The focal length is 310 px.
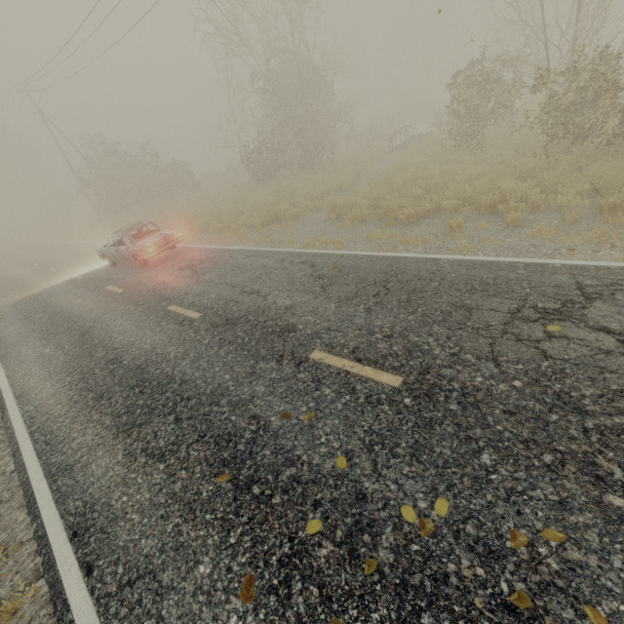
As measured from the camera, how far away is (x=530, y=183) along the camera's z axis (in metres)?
8.88

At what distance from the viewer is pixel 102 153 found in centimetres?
3120

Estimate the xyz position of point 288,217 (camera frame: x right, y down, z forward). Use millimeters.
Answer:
(-985, -3880, 12867)

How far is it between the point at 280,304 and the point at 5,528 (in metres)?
5.15

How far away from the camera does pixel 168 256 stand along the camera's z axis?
12.7 m

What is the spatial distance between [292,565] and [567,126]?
1353 centimetres

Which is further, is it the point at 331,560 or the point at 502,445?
the point at 502,445

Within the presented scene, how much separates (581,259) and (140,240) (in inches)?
522

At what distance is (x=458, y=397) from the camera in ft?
11.6

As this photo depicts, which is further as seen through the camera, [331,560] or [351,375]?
[351,375]

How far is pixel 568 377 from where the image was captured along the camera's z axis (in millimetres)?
3367

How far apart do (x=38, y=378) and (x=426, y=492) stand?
8354mm

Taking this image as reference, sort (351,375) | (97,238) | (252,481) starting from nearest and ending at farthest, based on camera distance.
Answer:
(252,481) → (351,375) → (97,238)

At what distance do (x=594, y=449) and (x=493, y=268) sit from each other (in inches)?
142

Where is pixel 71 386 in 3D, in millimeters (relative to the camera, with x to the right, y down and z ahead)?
(-4854, 1506, 6301)

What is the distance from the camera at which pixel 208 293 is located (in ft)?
26.7

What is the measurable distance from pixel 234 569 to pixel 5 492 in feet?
14.1

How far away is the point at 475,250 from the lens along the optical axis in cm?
670

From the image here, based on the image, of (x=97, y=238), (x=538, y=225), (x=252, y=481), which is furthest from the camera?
(x=97, y=238)

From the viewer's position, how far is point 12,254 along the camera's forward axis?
29.8 metres

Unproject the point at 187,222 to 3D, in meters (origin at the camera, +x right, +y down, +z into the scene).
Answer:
(-7.02, -5.04, 17.62)

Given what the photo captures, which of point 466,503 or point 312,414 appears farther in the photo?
point 312,414
